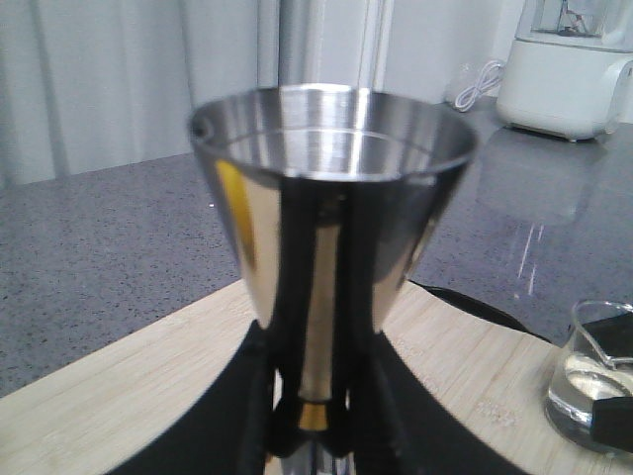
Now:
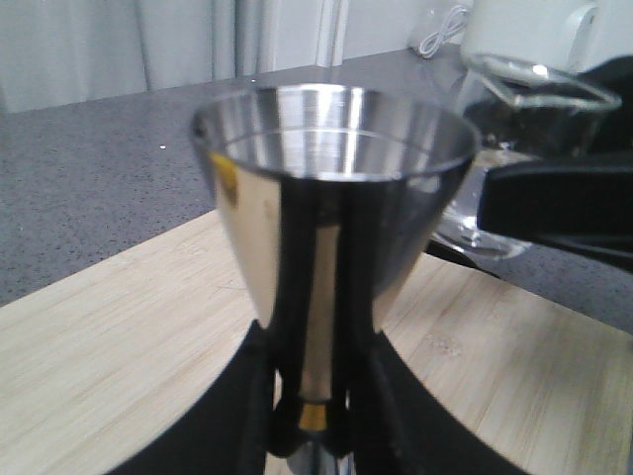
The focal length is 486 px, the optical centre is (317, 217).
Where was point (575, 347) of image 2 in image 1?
hidden
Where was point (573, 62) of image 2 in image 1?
[613, 114]
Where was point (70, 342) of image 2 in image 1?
[132, 402]
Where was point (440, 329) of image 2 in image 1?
[491, 395]
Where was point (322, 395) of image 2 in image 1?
on the gripper
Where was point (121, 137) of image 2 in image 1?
[173, 195]
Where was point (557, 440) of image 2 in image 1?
out of view
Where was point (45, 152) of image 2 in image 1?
[105, 212]
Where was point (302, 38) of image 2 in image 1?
hidden
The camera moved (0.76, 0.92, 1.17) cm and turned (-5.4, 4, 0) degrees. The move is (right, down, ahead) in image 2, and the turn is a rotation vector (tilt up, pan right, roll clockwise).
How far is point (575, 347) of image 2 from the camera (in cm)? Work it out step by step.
Match in image 1: hidden, so can't triangulate
Depth by eye ≈ 27.0 cm
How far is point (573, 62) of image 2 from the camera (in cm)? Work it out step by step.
Match in image 1: (613, 114)
Lens distortion: small
With the camera's turn undone = (613, 114) rotated by (5.4, -4, 0) degrees = (575, 70)
Disparity in y = 70 - 62 = 8 px, too small to triangulate
Depth by eye ≈ 87.9 cm
